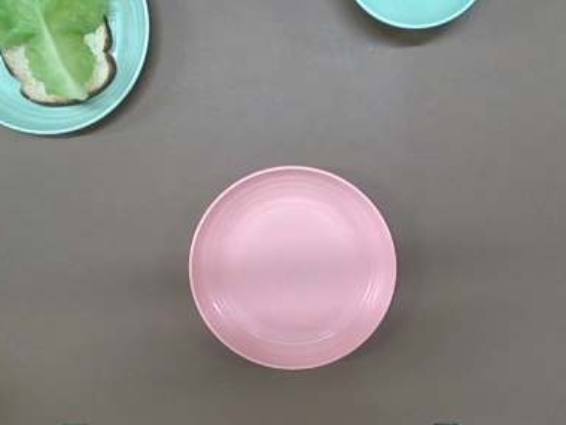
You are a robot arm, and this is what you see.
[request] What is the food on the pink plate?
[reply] There is no food on the pink plate; it is empty.
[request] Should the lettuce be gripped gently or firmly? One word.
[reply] Gently
[request] Need depth of the spot at (484, 406) from the camera. (Unit: cm) Tell me briefly.
[reply] Somewhere near 58.5 cm.
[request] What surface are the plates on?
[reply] A plain grayish-brown surface
